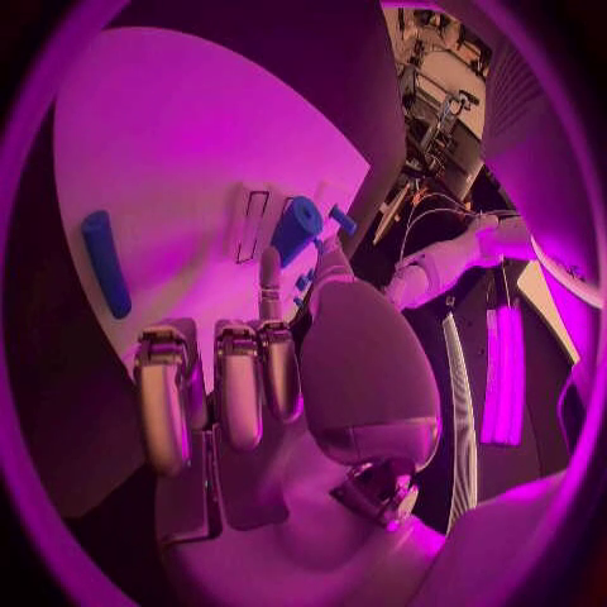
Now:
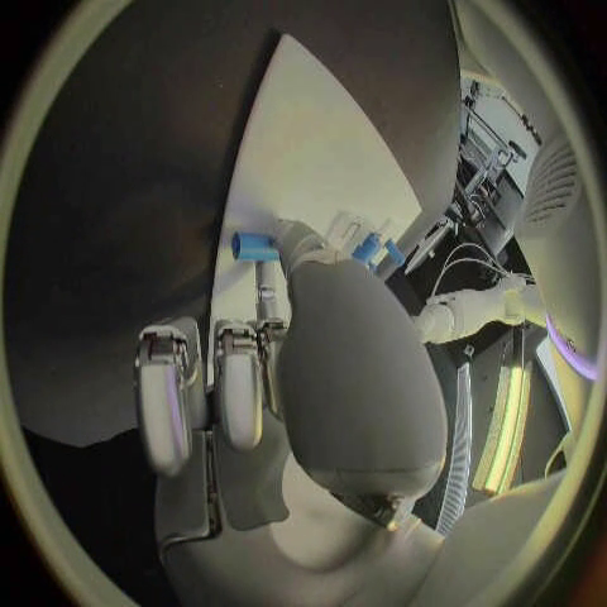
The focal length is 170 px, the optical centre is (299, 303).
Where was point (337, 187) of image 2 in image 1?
[212, 157]
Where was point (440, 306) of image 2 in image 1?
[410, 268]
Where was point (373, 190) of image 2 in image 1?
[280, 146]
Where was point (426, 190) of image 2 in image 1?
[368, 141]
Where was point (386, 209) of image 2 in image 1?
[314, 170]
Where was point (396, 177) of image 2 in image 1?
[313, 124]
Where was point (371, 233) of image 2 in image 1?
[291, 202]
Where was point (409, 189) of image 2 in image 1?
[340, 139]
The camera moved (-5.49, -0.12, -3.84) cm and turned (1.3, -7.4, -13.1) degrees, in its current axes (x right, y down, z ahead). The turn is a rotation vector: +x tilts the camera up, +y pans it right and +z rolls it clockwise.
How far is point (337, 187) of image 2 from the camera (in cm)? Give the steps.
Same point in image 1: (212, 157)
Lens distortion: too large to triangulate
Estimated depth ≈ 12.4 cm
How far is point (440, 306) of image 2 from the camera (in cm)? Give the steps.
Same point in image 1: (410, 268)
Lens distortion: too large to triangulate
Estimated depth ≈ 38.7 cm
